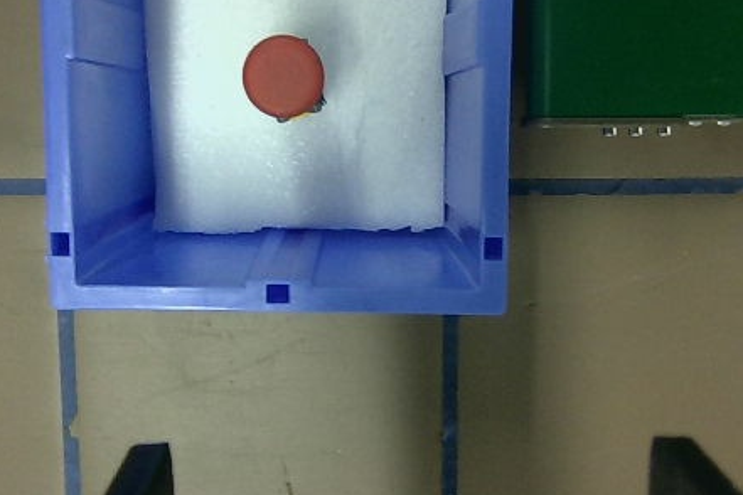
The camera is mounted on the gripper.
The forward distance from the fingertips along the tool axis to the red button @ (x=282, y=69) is 21 centimetres.
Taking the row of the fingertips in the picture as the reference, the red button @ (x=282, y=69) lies above it.
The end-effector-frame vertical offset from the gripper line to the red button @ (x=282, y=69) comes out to 9 centimetres up.
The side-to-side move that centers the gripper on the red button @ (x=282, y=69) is 4 centimetres to the left.
